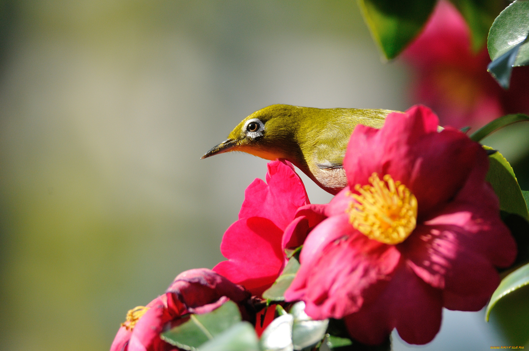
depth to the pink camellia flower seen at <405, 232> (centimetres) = 16
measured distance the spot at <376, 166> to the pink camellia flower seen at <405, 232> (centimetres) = 2
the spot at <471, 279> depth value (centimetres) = 16
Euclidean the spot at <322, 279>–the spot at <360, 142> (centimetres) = 4
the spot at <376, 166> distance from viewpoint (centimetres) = 17
